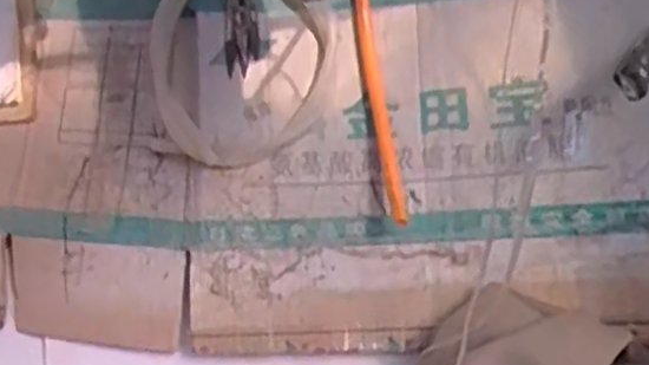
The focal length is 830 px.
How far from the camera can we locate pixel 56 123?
83.5 cm

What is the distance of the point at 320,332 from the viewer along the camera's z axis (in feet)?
2.507

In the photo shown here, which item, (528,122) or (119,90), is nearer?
(528,122)

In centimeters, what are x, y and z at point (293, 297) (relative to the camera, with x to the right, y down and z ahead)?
(-2.9, 10.6, 76.7)

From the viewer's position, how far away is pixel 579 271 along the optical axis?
73.1 cm

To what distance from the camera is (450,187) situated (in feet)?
2.519

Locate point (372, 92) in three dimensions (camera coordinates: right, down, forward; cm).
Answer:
(4.5, -8.5, 79.1)

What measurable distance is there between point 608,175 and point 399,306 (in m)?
0.215

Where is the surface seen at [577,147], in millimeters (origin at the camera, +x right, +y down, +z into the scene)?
(221, -31, 741)

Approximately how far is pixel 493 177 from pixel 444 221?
5.9cm

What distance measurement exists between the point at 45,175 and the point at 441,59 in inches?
16.37

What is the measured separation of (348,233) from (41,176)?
324 millimetres

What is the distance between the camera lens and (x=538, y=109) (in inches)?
29.70

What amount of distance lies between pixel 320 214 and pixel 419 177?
0.098m

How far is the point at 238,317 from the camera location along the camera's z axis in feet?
2.514

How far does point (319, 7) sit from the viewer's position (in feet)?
2.595

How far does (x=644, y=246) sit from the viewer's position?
723 mm

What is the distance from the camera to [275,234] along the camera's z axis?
77.5cm

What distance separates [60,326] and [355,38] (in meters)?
0.405
